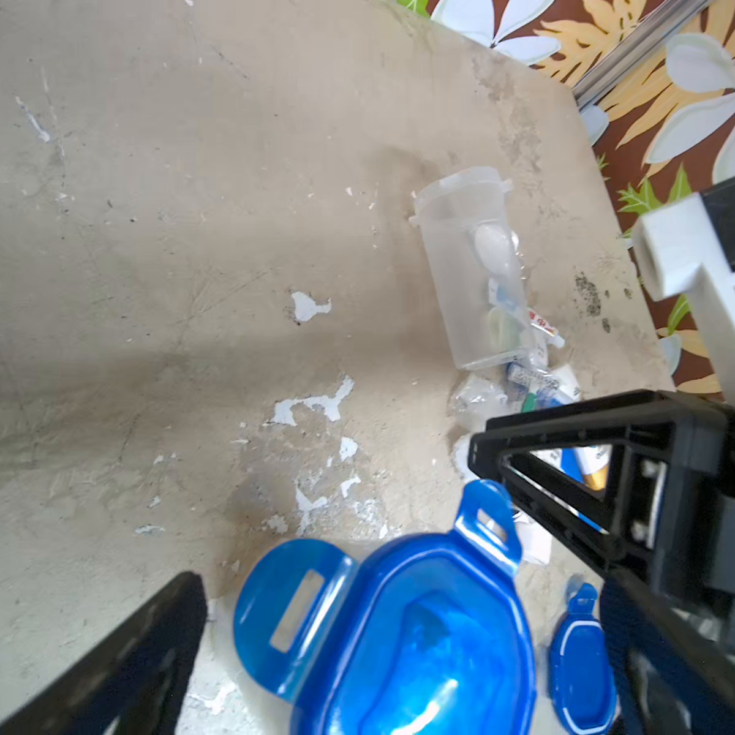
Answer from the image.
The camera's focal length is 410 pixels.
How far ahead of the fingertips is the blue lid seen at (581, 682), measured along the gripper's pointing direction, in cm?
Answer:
Around 13.4 cm.
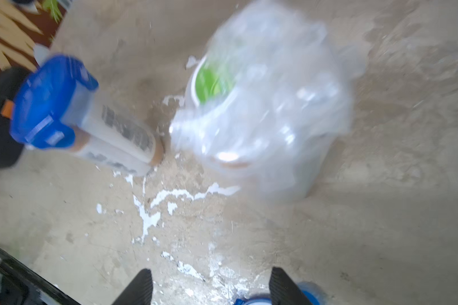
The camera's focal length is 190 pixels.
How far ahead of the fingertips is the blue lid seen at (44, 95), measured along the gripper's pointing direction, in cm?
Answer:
Around 11.9 cm.
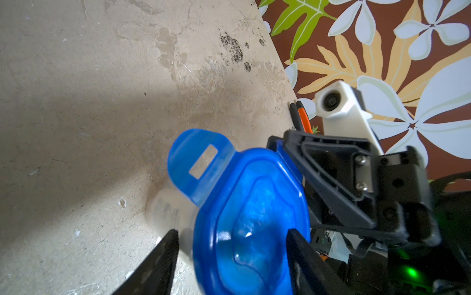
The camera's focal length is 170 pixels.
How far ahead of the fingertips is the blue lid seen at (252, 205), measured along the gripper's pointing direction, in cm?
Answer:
Around 0.5 cm.
